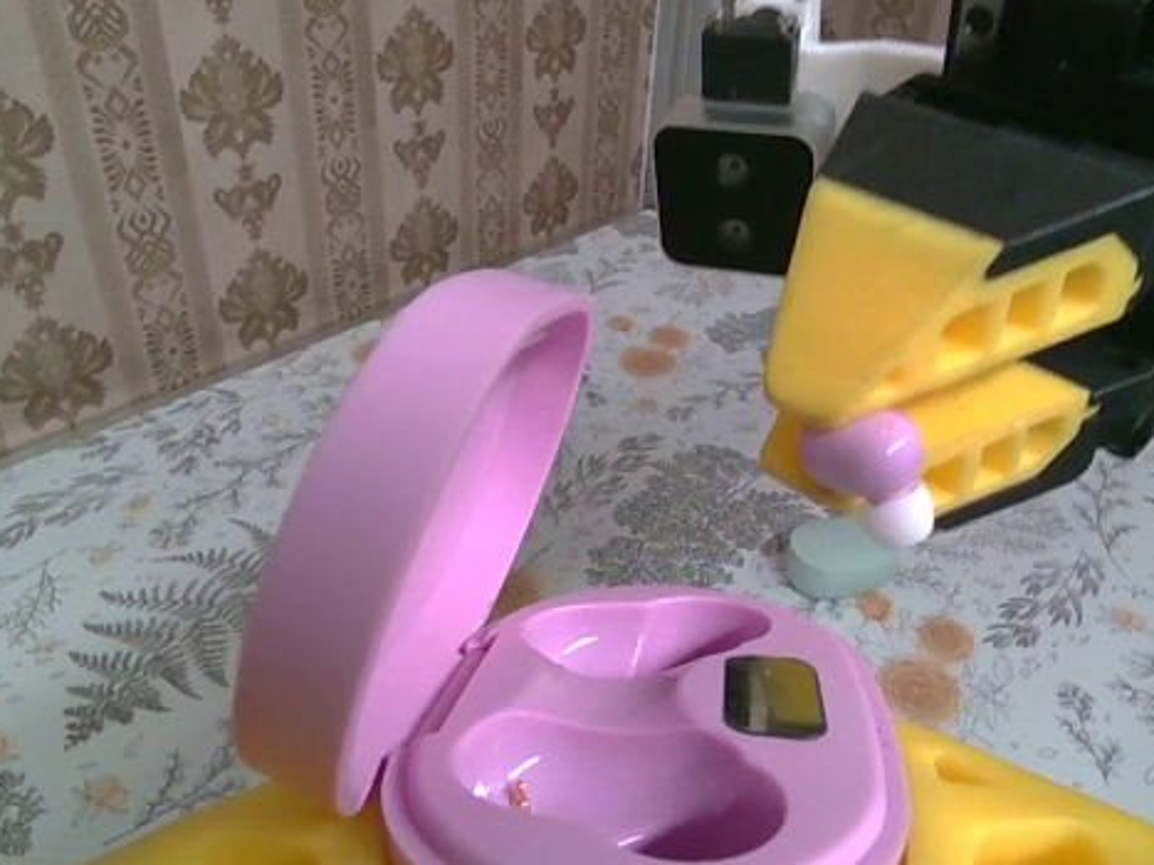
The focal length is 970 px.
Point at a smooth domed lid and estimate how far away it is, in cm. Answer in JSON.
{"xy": [408, 530], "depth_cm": 5.4}
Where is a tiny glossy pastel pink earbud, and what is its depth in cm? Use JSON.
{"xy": [878, 448], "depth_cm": 15.4}
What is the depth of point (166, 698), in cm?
41.7
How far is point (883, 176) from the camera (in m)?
0.161
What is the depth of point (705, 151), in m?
0.235
